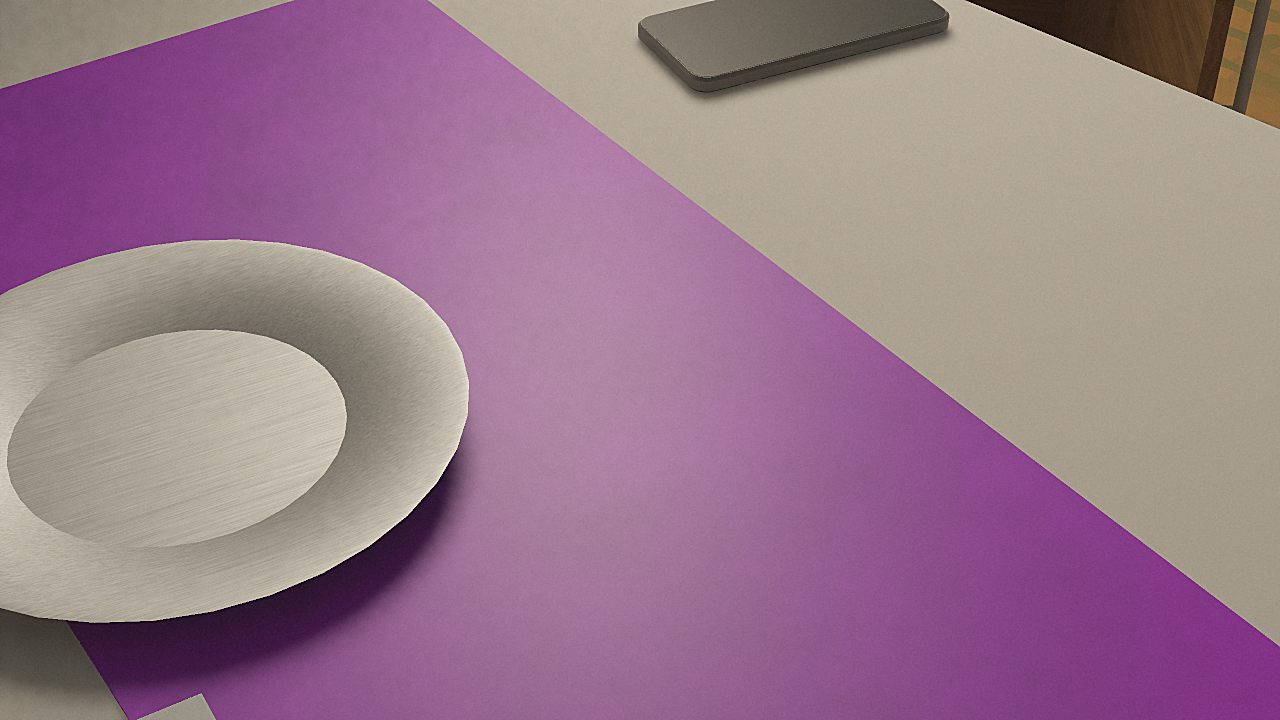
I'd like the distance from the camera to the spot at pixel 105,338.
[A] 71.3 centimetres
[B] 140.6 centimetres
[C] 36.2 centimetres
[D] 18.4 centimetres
A
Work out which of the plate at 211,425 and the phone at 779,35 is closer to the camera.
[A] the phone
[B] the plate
B
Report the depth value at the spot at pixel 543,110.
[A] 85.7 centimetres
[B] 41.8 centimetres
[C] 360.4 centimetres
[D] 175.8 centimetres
A
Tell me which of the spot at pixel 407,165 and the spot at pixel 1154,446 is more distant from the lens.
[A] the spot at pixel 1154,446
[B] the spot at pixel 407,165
B
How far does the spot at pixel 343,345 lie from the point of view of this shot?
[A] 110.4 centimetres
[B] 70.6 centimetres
B
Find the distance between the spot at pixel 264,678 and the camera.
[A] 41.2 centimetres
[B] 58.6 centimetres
B
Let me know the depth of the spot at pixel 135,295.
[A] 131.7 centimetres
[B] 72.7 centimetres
B
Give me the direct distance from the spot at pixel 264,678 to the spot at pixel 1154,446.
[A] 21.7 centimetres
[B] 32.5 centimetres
B
